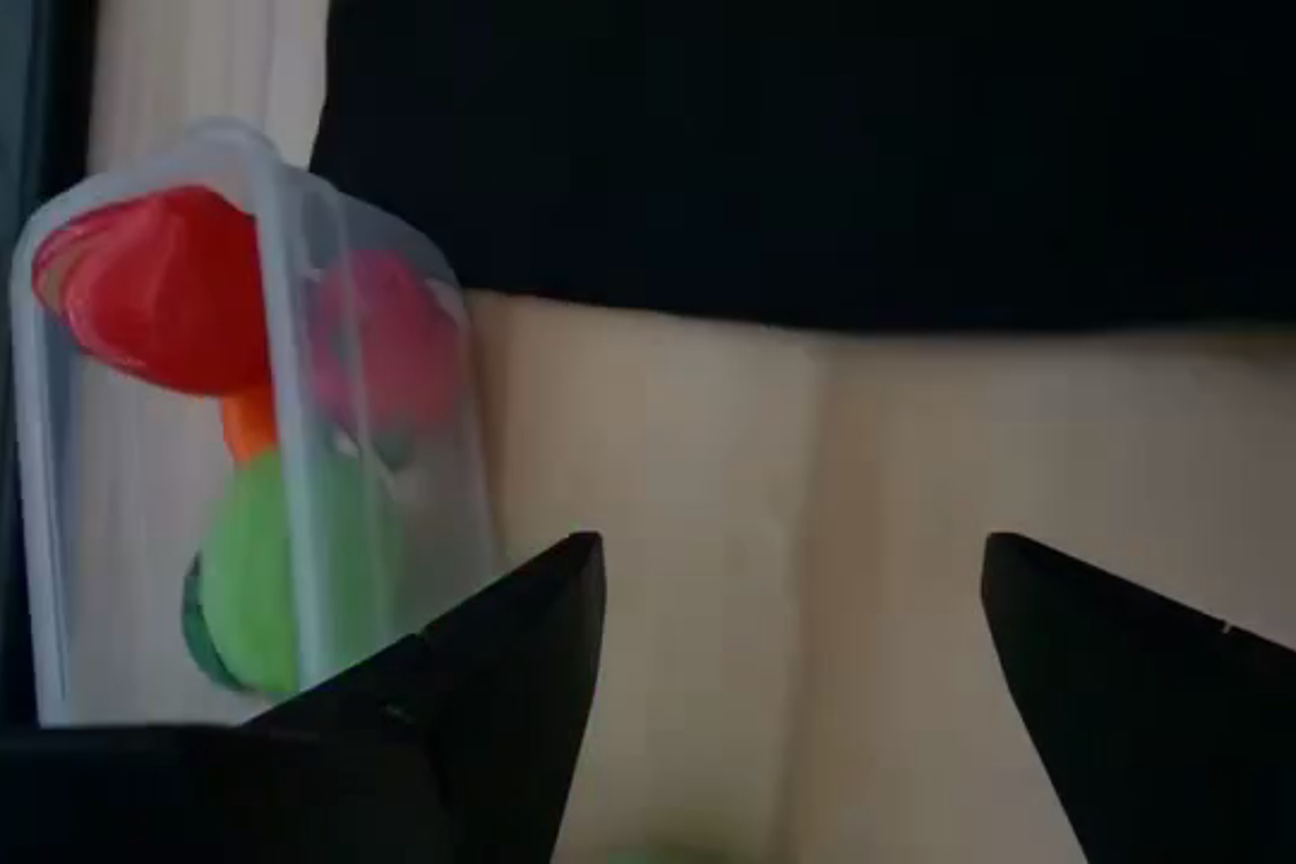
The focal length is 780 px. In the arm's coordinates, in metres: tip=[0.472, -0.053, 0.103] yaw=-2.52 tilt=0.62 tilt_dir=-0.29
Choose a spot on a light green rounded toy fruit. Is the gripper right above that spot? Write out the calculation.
Light green rounded toy fruit: at (246, 553)
Spot straight below the gripper: (928, 559)
Gap right in the image ~ -0.157 m
Gap up in the image ~ 0.003 m
Image right, in the arm's axes = (cos(yaw), sin(yaw)) = (cos(-2.52), sin(-2.52)) = (-0.813, -0.582)
Image up, in the arm's axes = (-sin(yaw), cos(yaw)) = (0.582, -0.813)
Move = gap right * image right + gap up * image up = -0.157 * (-0.813, -0.582) + 0.003 * (0.582, -0.813) = (0.129, 0.089) m
Target = tip + move = (0.472, -0.053) + (0.129, 0.089) = (0.601, 0.036) m
Length of the move = sqrt(0.129**2 + 0.089**2) = 0.157 m
Lined up (within 0.02 m)? 0.157 >= 0.02, so no
